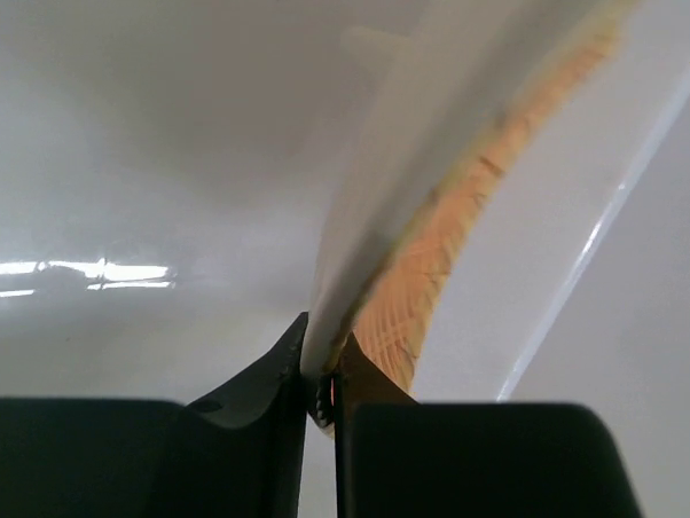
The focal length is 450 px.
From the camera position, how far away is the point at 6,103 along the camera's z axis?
0.13 metres

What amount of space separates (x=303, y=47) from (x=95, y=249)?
0.12 meters

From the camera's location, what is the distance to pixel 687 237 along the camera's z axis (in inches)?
17.20

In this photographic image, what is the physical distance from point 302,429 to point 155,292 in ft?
0.42

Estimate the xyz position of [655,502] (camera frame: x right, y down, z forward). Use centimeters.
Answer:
(31.6, 24.8, 45.3)

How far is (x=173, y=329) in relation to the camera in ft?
0.74

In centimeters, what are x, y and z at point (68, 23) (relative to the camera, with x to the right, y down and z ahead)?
(-8.2, -6.9, 13.2)

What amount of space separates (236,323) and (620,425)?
44.1 centimetres

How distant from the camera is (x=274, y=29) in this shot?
0.18 m

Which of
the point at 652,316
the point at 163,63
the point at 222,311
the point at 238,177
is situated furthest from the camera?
the point at 652,316

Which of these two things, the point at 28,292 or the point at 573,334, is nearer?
the point at 28,292

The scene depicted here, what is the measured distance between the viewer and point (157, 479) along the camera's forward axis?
1.31 inches

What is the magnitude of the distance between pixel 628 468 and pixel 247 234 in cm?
48.2

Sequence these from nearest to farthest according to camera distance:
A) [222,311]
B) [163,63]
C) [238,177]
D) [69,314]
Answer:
[163,63], [69,314], [238,177], [222,311]

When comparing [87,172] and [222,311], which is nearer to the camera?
[87,172]

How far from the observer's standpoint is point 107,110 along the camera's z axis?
152 mm

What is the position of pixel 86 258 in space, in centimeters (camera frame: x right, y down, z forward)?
(-10.1, 0.0, 17.4)

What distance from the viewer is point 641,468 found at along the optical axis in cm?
46.1

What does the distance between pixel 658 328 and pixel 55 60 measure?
54.2 centimetres

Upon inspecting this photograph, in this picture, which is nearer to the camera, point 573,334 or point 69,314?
point 69,314

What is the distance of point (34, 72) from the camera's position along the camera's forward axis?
13.2cm

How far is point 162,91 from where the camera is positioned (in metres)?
0.16
